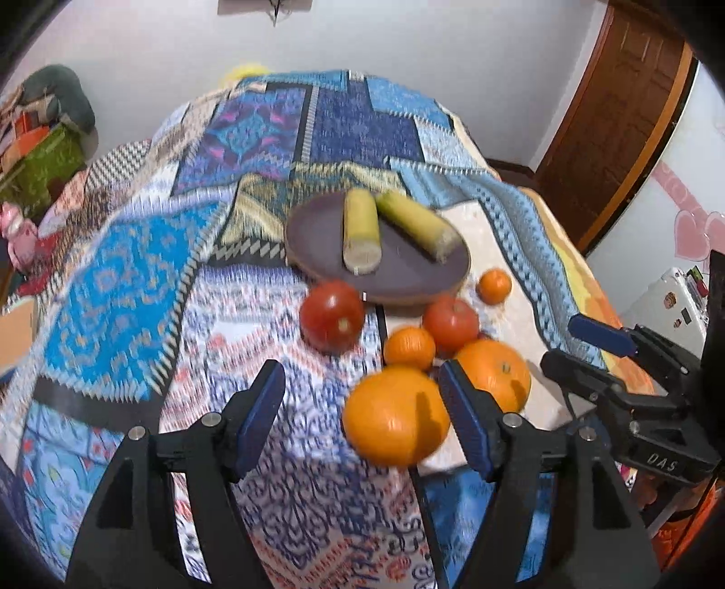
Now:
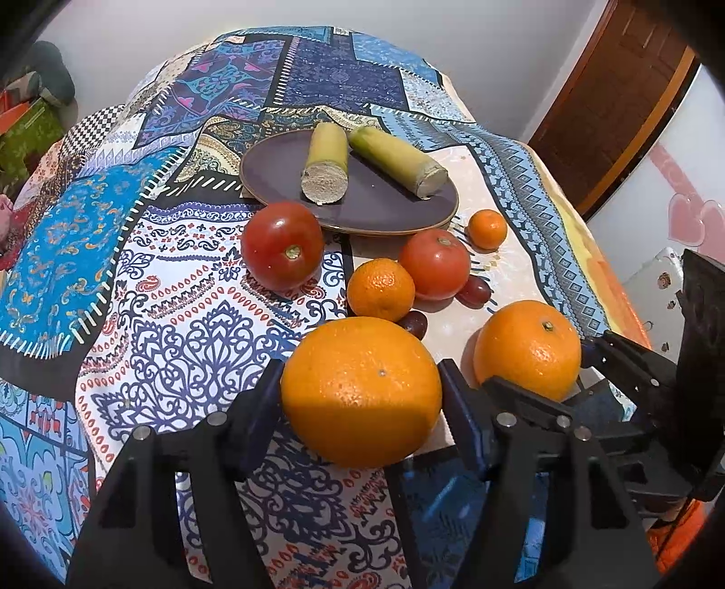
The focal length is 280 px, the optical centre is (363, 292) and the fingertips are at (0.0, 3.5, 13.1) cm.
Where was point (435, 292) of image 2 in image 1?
[451, 347]
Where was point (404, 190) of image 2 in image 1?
[425, 253]
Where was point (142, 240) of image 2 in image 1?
[202, 299]
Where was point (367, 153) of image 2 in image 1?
[392, 217]
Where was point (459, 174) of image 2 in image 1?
[472, 231]
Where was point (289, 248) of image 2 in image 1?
[340, 321]
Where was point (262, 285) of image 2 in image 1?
[314, 345]
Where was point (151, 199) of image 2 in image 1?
[203, 260]
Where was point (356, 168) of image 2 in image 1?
[384, 232]
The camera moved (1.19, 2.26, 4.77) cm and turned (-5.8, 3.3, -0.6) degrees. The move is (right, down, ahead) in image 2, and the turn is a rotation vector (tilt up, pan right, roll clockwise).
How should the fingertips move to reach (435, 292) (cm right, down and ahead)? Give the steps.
Match in image 1: (451, 347)
Lens distortion: too large to triangulate
Depth ≈ 16.1 cm
Right of the camera = (x - centre x) · depth / focal length = (435 - 363) · 16.1 / 280 = 4.1 cm
Down from the camera = (y - centre y) · depth / focal length = (292 - 292) · 16.1 / 280 = 0.0 cm
From the fingertips = (right, down, depth) - fingertips = (4.1, 0.0, 16.1) - (0.0, 3.5, 13.1) = (4.1, -3.5, 3.0) cm
Would the fingertips close on that exact spot? no
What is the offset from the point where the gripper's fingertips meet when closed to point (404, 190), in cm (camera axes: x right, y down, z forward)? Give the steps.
Match in image 1: (425, 253)
Lens distortion: too large to triangulate
Depth ≈ 24.1 cm
Right of the camera ≈ 3.7 cm
Down from the camera ≈ -9.2 cm
From the fingertips = (right, down, depth) - fingertips = (3.7, -9.2, 24.1) - (0.0, 3.5, 13.1) = (3.7, -12.7, 11.0) cm
Would the fingertips close on that exact spot? no
